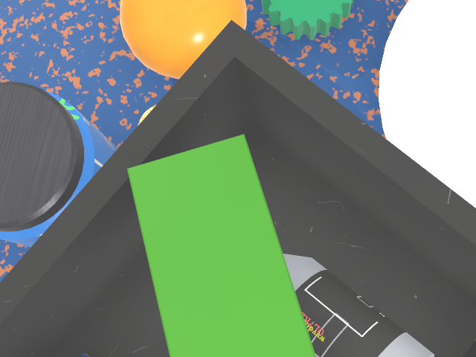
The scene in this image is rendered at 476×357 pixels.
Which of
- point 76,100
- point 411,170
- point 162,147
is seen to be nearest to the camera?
point 411,170

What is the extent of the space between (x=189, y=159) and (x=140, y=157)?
3.0cm

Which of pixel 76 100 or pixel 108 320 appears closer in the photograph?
pixel 108 320

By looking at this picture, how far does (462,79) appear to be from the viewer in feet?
1.38

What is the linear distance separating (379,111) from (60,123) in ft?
0.64

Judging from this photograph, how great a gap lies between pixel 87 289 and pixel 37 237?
4.8 centimetres

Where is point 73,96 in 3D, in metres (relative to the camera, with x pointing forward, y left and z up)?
(0.445, 0.103, 0.051)

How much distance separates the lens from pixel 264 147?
1.395 feet

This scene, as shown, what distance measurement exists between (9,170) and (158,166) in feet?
0.26

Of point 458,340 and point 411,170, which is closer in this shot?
point 411,170

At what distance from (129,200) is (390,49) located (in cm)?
18.3

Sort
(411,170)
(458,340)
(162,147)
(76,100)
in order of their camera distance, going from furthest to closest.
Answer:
(76,100)
(458,340)
(162,147)
(411,170)

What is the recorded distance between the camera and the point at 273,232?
27.0cm

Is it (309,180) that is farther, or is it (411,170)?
(309,180)

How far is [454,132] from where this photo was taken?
41.6 cm

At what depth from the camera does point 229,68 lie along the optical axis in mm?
319

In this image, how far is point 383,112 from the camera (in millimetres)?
405

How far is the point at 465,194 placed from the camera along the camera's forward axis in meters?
0.40

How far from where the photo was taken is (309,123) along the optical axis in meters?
0.32

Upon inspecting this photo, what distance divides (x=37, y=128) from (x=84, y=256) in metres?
0.06

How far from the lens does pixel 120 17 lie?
40.1 centimetres

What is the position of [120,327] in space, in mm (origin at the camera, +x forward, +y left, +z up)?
(412, 68, -86)

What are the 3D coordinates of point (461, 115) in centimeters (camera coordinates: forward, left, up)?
(41.8, -13.1, 3.7)
